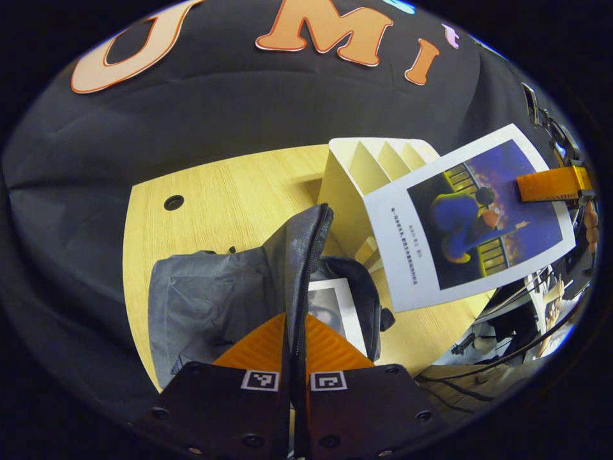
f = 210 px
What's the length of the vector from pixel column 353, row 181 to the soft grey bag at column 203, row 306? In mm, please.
353 millimetres.
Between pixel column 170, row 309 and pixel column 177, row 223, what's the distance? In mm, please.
236 millimetres.
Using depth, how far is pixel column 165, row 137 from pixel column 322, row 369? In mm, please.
587 millimetres.
